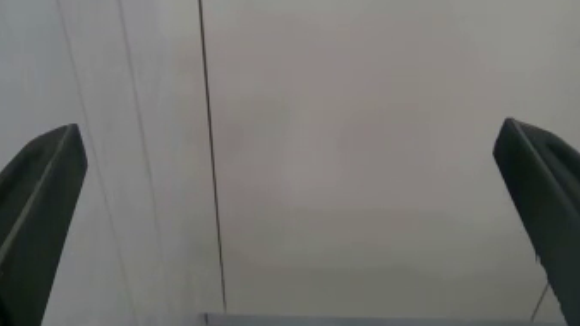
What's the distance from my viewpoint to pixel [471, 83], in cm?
Depth: 56.5 cm.

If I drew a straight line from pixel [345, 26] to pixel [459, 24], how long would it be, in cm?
That's roughly 10.3 cm.

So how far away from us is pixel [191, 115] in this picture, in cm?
About 59.0 cm from the camera.

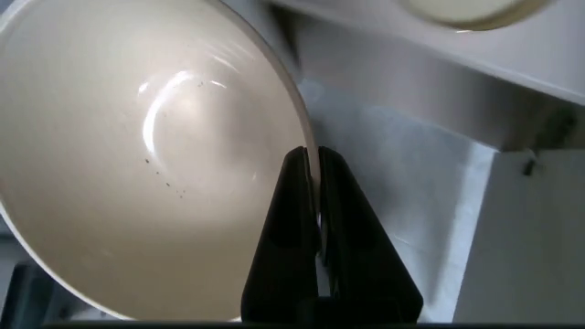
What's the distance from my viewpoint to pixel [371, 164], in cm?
Depth: 69.5 cm.

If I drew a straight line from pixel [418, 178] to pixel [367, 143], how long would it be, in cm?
That's roughly 14.0 cm.

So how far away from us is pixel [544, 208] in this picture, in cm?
About 39.7 cm from the camera.

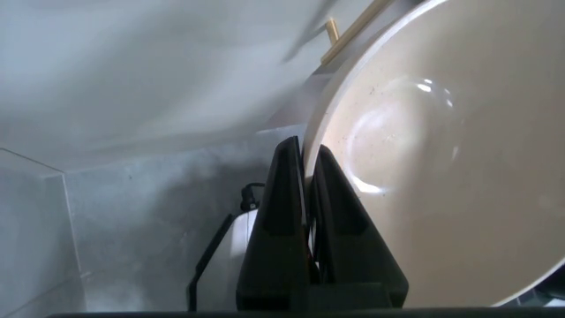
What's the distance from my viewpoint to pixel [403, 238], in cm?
Depth: 19.3 cm.

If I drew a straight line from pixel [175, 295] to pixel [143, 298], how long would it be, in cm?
That's roughly 7.2 cm.

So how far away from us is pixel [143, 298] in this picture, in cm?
About 68.2 cm from the camera.

